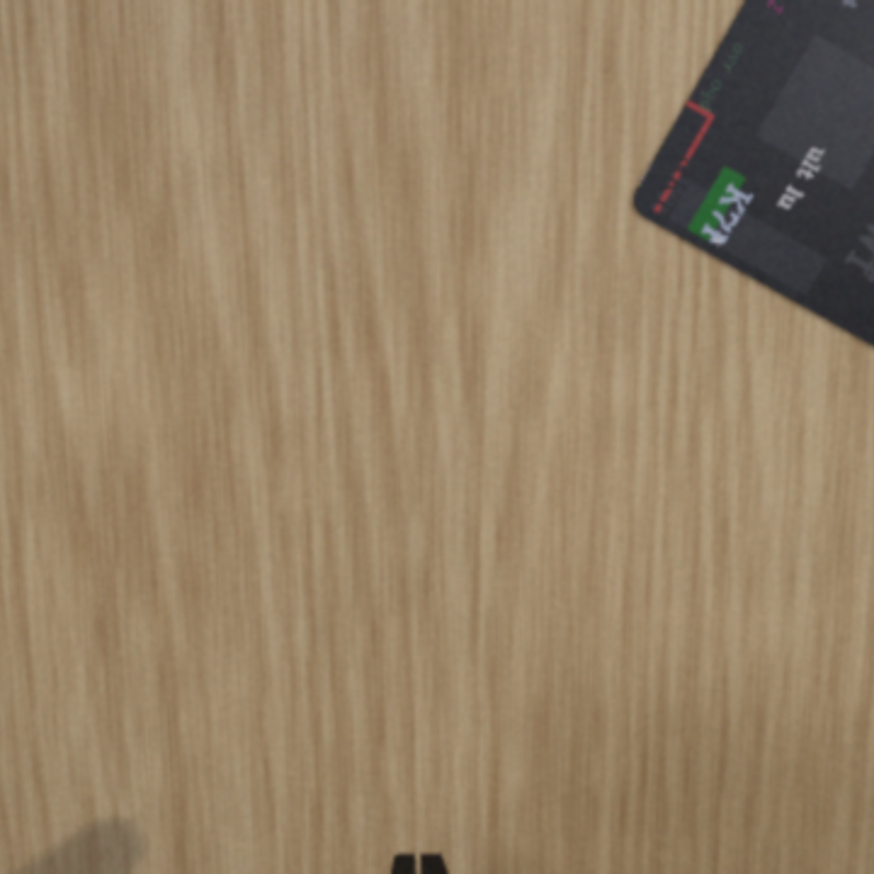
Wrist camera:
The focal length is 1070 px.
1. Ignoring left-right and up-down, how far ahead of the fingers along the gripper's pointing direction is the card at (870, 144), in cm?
8.1 centimeters in the pointing direction.
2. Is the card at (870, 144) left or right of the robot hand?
My answer: right.
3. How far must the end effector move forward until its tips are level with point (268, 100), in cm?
9.0 centimeters more.
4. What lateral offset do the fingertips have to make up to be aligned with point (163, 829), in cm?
Looks like 4.3 centimeters left.
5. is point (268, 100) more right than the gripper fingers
no
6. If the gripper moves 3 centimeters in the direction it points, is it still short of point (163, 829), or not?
yes
